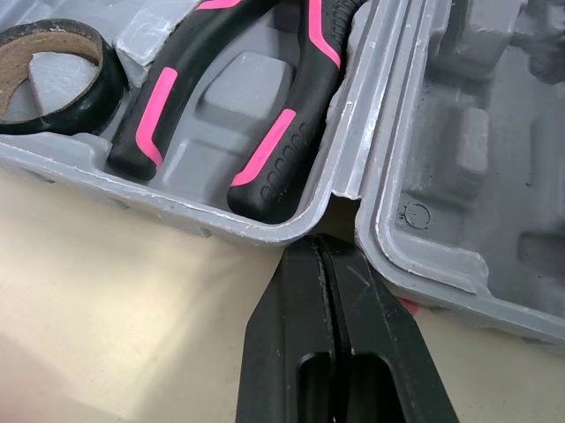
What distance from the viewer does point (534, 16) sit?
12.4 centimetres

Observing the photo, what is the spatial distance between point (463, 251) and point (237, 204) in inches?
2.13

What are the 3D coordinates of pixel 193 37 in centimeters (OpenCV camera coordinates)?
(-2.7, -5.0, 10.0)

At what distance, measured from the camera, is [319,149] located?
93 mm

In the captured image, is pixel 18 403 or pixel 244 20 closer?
pixel 18 403

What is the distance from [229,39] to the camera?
0.366 ft

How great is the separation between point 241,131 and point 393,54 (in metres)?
0.05

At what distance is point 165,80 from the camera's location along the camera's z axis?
95mm

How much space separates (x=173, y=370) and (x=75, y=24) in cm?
10.1

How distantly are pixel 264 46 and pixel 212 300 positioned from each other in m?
0.08

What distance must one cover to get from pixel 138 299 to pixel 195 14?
84 mm

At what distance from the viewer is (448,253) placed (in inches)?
3.16

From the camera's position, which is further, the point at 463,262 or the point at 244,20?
the point at 244,20

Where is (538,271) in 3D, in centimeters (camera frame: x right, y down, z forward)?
(6.8, 1.6, 9.3)

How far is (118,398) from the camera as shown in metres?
0.08

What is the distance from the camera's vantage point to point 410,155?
0.10 metres

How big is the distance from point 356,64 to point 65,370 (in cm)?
10.9

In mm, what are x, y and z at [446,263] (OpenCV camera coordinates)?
(37, 12, 79)

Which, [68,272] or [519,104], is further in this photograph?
[519,104]

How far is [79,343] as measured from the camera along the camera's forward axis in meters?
0.09

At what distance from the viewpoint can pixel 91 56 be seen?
0.343ft
